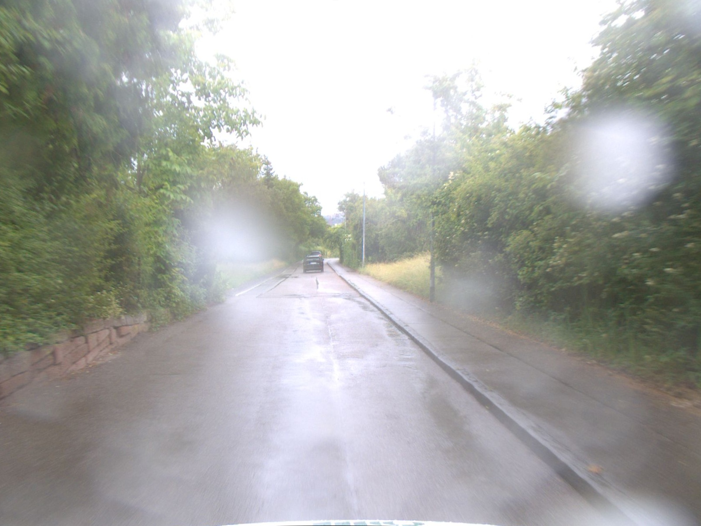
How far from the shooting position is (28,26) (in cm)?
480

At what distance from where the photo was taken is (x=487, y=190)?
13224 millimetres

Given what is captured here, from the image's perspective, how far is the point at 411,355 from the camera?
1110 cm

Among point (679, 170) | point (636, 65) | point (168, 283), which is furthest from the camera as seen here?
point (168, 283)

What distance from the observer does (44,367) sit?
796 cm

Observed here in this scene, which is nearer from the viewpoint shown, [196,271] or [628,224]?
[628,224]

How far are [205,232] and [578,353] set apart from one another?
12.7 m

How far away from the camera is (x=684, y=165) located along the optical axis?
761 centimetres

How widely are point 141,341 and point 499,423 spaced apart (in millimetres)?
7508

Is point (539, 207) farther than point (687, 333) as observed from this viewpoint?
Yes

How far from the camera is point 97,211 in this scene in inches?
368

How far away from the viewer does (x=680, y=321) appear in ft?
24.4

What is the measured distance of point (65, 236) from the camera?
8.22 metres

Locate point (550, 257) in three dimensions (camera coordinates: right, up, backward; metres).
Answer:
(3.11, 0.07, -11.12)

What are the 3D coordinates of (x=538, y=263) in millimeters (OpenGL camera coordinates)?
(2930, -1, -11107)

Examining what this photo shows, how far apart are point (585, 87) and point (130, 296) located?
807 cm

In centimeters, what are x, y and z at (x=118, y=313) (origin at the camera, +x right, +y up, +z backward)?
(-374, -78, -1132)

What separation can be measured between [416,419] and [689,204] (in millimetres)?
3440

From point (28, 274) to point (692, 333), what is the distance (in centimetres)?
714

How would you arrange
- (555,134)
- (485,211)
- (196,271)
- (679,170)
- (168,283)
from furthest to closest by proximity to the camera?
(196,271)
(168,283)
(485,211)
(555,134)
(679,170)

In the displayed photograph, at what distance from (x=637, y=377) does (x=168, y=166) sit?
32.7ft

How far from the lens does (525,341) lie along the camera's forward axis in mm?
11389

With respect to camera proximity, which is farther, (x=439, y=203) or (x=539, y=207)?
(x=439, y=203)
